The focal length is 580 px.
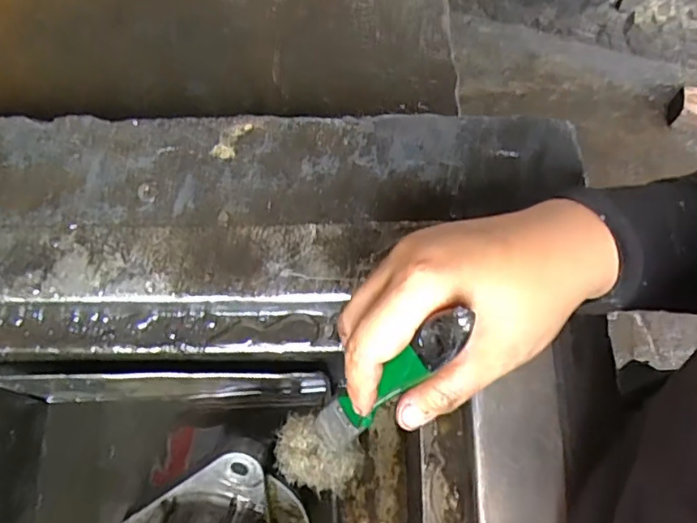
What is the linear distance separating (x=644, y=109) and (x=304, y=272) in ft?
4.353

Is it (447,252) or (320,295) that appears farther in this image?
(320,295)

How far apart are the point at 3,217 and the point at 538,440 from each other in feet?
1.178

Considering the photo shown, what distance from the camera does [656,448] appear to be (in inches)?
8.64

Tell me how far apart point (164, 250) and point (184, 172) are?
0.055 metres

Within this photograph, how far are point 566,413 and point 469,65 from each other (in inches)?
50.00

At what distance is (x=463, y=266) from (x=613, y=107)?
136.2cm

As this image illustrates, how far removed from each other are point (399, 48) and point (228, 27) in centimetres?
16.5

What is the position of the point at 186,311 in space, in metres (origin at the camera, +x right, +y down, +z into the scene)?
(-0.107, 0.033, 0.382)

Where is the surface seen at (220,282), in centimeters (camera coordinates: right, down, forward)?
(-7.9, 1.3, 36.0)

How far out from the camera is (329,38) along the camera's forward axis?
55.8cm

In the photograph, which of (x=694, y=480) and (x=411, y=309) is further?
(x=411, y=309)

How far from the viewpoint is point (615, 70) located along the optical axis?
4.607 feet

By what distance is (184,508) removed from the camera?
1.375 feet

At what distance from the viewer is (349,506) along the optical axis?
0.501 m

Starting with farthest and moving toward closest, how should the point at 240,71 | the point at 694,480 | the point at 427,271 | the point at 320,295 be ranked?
the point at 240,71 → the point at 320,295 → the point at 427,271 → the point at 694,480

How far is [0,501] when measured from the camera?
45.4 cm

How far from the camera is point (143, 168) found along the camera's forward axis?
15.14 inches

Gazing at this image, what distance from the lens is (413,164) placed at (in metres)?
0.376

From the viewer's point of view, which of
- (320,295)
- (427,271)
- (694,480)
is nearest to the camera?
(694,480)

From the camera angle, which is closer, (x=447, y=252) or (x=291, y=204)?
(x=447, y=252)

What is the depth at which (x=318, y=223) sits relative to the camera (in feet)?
1.211

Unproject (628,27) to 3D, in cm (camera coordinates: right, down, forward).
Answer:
(65.6, -54.7, 135.9)
